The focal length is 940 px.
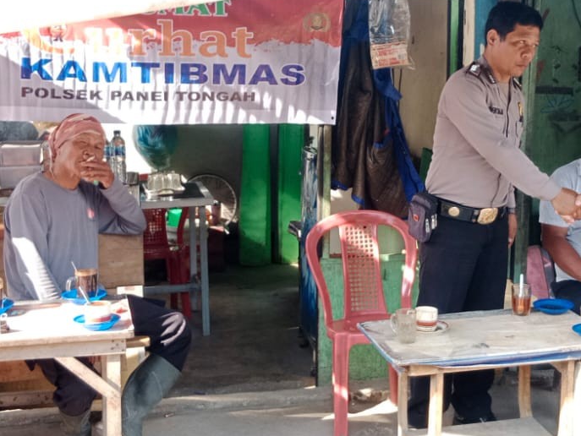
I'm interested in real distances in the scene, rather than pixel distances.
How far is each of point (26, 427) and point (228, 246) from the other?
393cm

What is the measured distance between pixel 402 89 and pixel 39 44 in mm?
2265

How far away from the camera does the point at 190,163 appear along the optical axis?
860cm

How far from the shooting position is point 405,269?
15.8 feet

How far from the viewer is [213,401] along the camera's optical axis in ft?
16.7

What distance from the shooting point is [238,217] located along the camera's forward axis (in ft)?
27.9

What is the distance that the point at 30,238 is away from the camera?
4.30 m

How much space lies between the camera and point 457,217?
14.5ft

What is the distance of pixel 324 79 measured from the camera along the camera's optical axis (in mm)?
4868

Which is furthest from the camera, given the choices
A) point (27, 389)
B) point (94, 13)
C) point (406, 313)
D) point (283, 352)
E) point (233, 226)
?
point (233, 226)

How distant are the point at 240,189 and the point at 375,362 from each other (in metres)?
3.46

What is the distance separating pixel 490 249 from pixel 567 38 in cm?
276

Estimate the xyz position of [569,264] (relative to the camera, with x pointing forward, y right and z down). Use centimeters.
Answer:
(484, 145, 24)

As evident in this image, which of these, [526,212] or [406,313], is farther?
[526,212]

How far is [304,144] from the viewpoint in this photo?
6.59 metres

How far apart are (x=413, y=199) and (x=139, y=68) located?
153 centimetres

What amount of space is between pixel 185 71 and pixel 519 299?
6.55 ft

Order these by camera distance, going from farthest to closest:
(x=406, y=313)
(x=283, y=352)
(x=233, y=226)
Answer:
(x=233, y=226) > (x=283, y=352) > (x=406, y=313)

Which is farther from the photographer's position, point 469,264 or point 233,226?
point 233,226

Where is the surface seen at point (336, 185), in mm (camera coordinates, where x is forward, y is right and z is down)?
(5387, 265, -190)

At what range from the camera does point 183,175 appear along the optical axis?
28.0 feet

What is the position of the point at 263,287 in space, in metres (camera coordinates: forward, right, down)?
(7.84, -0.22, 0.57)
